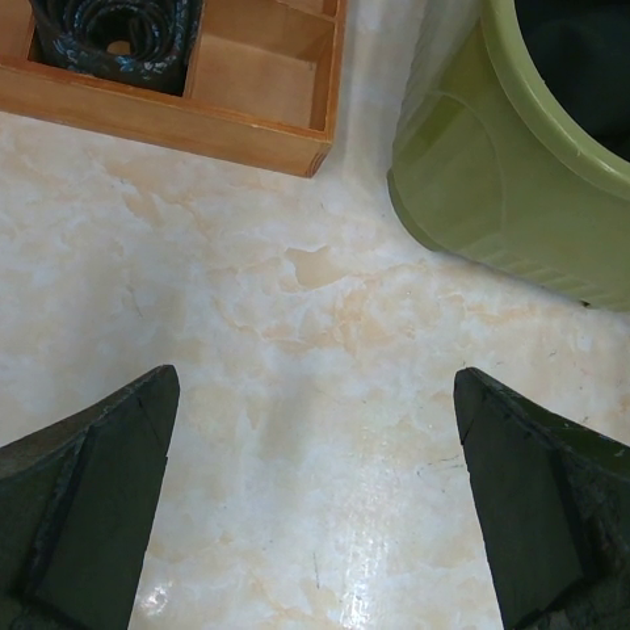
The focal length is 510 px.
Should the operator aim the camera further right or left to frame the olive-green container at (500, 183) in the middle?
right
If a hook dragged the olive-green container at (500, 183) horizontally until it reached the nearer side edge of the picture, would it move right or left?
right
